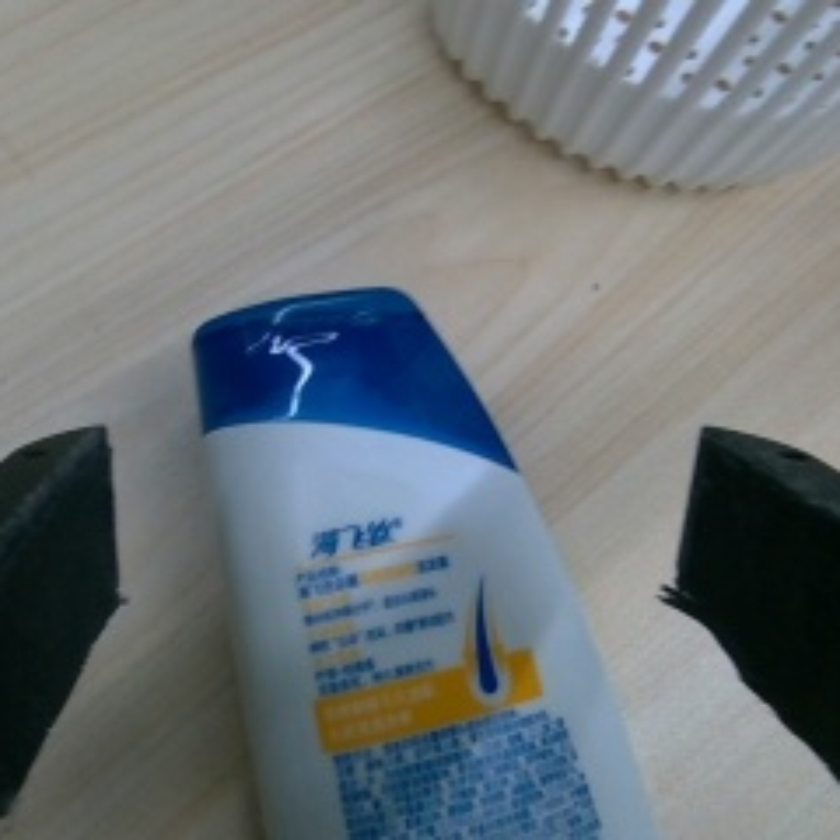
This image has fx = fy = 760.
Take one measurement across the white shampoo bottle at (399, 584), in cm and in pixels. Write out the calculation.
Physical size ≈ 5.3 cm
Endpoints: (235, 622), (556, 548)
Apparent size = √((556 − 235)² + (622 − 548)²) = 329 px
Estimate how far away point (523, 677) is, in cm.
11.4
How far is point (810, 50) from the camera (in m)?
0.14
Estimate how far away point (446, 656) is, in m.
0.11
